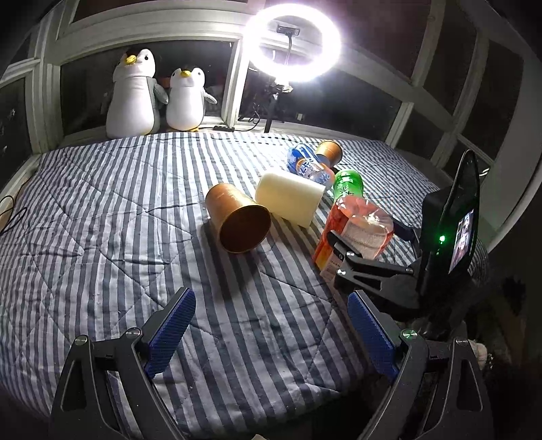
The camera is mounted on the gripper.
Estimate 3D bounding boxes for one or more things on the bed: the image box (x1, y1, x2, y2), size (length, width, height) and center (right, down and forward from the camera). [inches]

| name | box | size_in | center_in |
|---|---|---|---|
| brown paper cup | [205, 183, 271, 254] | [3.1, 2.9, 2.7] | [-1.8, -0.3, 10.8] |

